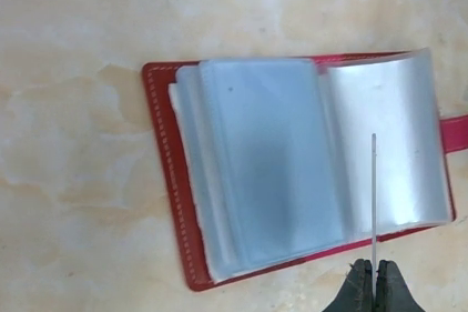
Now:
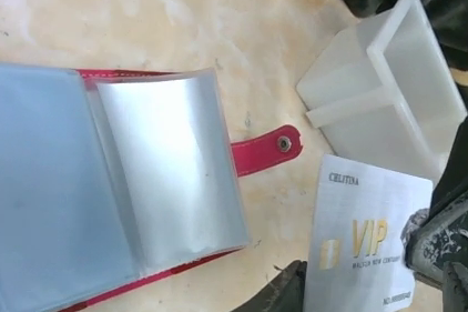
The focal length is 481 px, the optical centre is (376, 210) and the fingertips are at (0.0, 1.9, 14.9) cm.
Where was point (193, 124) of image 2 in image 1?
[406, 103]
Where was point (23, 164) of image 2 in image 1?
[265, 142]
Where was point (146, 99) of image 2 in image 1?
[367, 80]
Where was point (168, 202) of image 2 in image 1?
[378, 176]
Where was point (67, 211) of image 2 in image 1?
[294, 181]
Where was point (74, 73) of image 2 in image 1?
[309, 61]
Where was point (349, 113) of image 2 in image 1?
out of view
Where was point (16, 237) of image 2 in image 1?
[256, 201]
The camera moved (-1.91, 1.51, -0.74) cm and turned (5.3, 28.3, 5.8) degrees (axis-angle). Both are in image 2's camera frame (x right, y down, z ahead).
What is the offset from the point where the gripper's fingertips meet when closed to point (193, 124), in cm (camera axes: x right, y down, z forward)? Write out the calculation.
In image 1: (406, 103)
Lens distortion: small
Corrected for the turn = (406, 103) rotated by (-5.3, -28.3, -5.8) degrees = (146, 151)
Parallax in x = 146 - 193 = -47 px
Pixels from centre = 146 - 376 = -230 px
Depth = (focal length × move right - pixels from centre × move ahead) / parallax = (481 × (-1.91) - (-230) × (-0.74)) / (-47) = (-918.71 - 170.2) / (-47) = -1088.91 / (-47) = 23.2 cm
Right of the camera = (x - centre x) × depth / focal length = (193 - 376) × 23.2 / 481 = -8.8 cm
Down from the camera = (y - centre y) × depth / focal length = (124 - 210) × 23.2 / 481 = -4.1 cm
From the fingertips = (right, down, depth) - fingertips = (-8.8, -4.1, 23.2) - (0.0, 1.9, 14.9) = (-8.8, -6.0, 8.3) cm
Between the fingers? no
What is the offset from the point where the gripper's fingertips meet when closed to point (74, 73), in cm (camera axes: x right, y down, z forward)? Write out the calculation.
In image 1: (309, 61)
Lens distortion: small
Corrected for the turn = (309, 61) rotated by (-5.3, -28.3, -5.8) degrees = (13, 104)
Parallax in x = 13 - 74 = -61 px
Pixels from centre = 13 - 376 = -363 px
Depth = (focal length × move right - pixels from centre × move ahead) / parallax = (481 × (-1.91) - (-363) × (-0.74)) / (-61) = (-918.71 - 268.62) / (-61) = -1187.33 / (-61) = 19.5 cm
Right of the camera ≈ -12.4 cm
Down from the camera ≈ -5.6 cm
From the fingertips = (right, down, depth) - fingertips = (-12.4, -5.6, 19.5) - (0.0, 1.9, 14.9) = (-12.4, -7.5, 4.6) cm
Between the fingers? no
